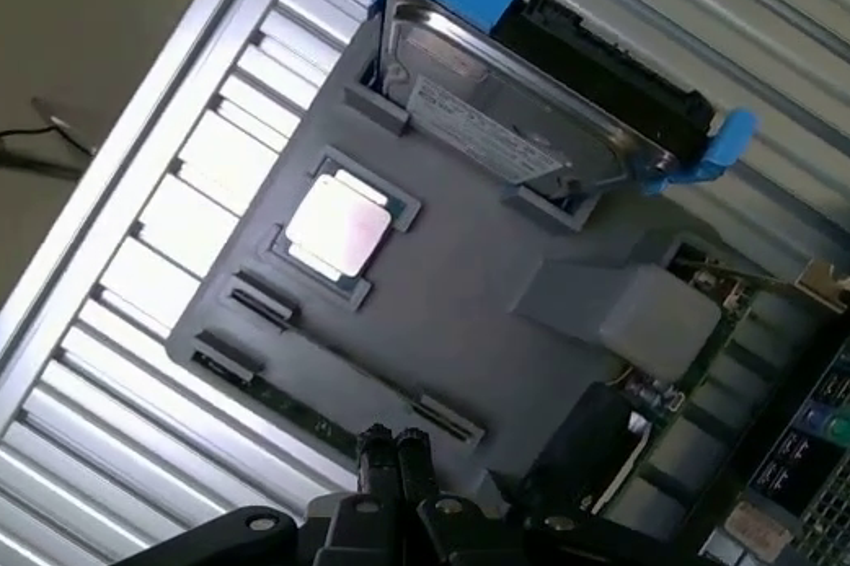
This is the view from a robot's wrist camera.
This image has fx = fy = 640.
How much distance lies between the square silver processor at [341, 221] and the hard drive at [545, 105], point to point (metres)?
0.143 metres
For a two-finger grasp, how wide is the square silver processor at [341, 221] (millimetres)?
42 millimetres
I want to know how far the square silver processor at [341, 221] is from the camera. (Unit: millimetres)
316 millimetres
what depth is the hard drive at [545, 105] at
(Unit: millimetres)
188 millimetres
